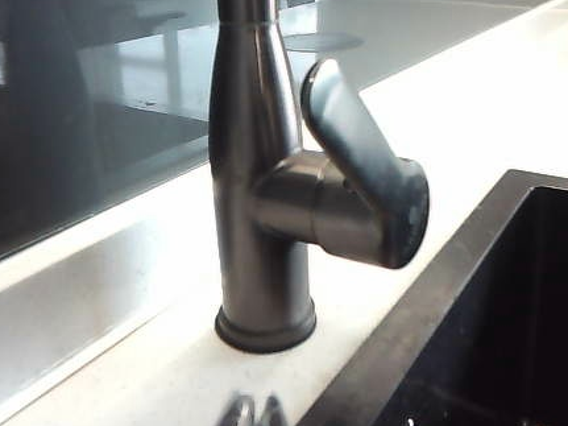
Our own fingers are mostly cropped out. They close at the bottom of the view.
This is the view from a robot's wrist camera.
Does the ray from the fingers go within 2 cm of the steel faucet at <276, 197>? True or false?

false

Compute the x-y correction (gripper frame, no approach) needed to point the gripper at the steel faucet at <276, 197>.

Go 0.8 cm left and 4.2 cm down.

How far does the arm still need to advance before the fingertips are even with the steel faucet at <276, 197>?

Close to 14.0 cm.

